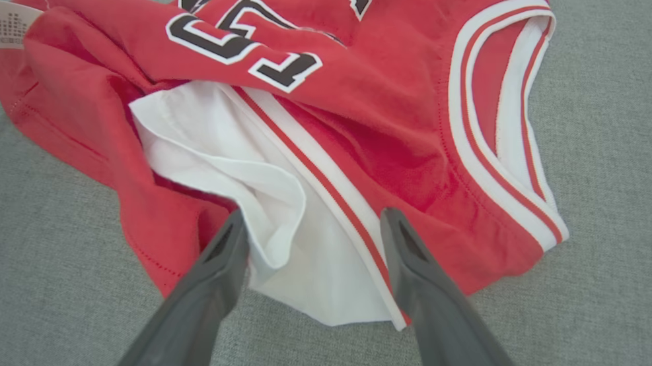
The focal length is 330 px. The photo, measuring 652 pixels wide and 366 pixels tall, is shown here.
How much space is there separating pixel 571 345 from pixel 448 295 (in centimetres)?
11.4

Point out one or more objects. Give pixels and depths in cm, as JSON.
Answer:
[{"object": "small white label", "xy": [4, 24], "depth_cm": 16.5}, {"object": "red sleeveless basketball jersey", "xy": [366, 99], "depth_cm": 14.0}]

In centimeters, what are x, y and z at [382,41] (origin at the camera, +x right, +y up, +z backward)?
(2.9, 7.1, -16.3)

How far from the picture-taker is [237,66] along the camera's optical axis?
13.1cm

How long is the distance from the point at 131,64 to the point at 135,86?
0.012 m

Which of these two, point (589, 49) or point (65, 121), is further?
point (589, 49)

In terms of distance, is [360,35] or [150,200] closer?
[150,200]

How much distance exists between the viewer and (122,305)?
15.9 cm

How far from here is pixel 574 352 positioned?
0.139 metres

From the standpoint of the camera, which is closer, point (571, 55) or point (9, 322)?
point (9, 322)

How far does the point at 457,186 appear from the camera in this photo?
0.513 ft

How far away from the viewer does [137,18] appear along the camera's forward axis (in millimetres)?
154

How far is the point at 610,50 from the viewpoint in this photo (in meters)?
0.208

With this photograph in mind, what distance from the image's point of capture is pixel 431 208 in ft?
0.511

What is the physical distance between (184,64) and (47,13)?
10.1 cm

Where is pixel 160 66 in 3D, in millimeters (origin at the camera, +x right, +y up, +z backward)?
(-76, 54, -148)

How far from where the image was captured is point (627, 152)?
0.173 m

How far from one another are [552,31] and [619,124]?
0.072 metres
